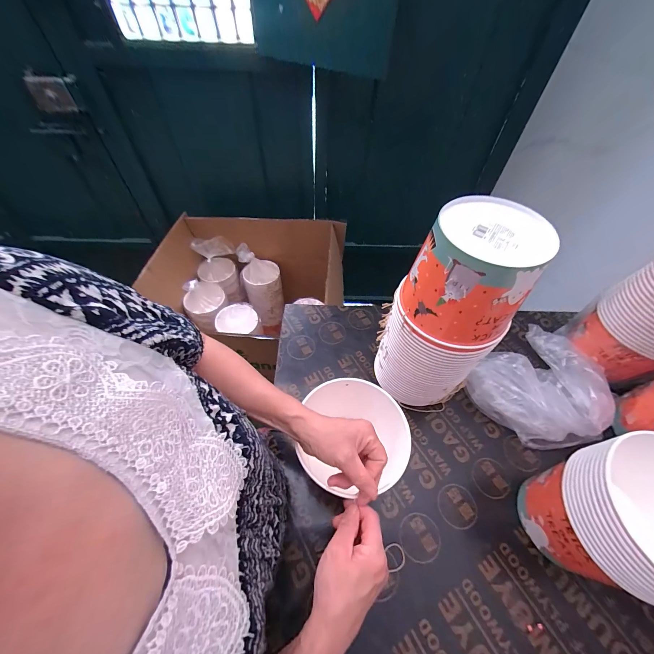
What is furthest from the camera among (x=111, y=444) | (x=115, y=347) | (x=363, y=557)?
(x=363, y=557)

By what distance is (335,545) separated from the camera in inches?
11.85

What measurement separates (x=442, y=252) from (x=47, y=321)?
35.1 centimetres

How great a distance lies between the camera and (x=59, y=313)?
0.182m

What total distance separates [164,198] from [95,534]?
1583mm

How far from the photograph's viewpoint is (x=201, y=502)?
0.663ft

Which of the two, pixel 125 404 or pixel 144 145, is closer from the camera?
pixel 125 404

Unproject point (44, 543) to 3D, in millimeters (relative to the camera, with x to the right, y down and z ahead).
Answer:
(-138, 106, 138)

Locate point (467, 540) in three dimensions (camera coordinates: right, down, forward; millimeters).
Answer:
(220, 334, 440)

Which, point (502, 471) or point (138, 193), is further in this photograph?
point (138, 193)

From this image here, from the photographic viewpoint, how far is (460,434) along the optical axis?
0.534 meters

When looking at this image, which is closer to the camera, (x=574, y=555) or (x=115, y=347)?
(x=115, y=347)

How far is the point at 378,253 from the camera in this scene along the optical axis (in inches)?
59.65

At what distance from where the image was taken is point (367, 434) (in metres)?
0.341

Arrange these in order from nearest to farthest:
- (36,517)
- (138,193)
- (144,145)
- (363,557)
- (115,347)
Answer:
(36,517) → (115,347) → (363,557) → (144,145) → (138,193)

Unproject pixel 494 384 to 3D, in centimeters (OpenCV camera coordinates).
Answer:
(31.5, 10.9, 53.0)

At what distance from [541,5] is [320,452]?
4.217 ft

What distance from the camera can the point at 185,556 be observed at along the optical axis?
19.2 cm

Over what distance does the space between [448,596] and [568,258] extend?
1091 mm

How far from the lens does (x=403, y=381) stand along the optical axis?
0.527 meters

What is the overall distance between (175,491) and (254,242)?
1.284m

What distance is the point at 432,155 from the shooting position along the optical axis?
43.81 inches

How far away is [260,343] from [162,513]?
2.074 feet
